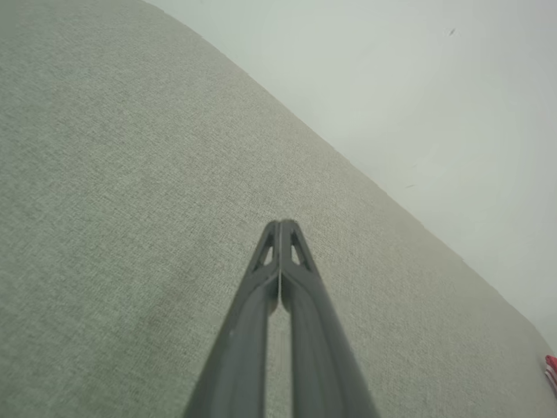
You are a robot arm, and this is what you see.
How much greater is the camera distance to the point at (490, 244) than to the point at (234, 169)?
44.2cm

Between the point at (194, 296) and the point at (154, 22), which is nearer the lens?
the point at (194, 296)

Distance of the point at (408, 399) from the lens?
20.8cm

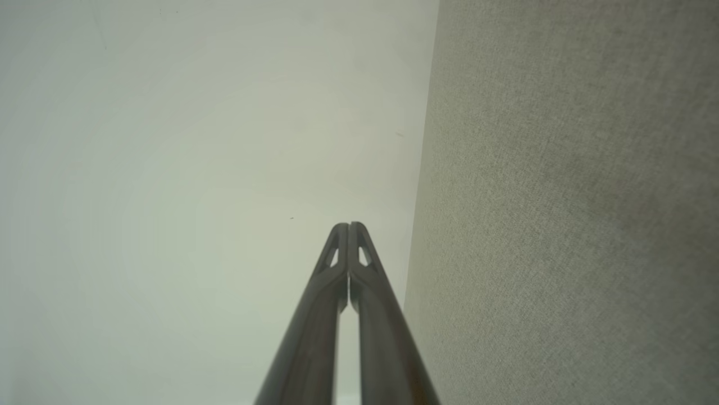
Distance of the point at (138, 154) from the lens?
44.9cm

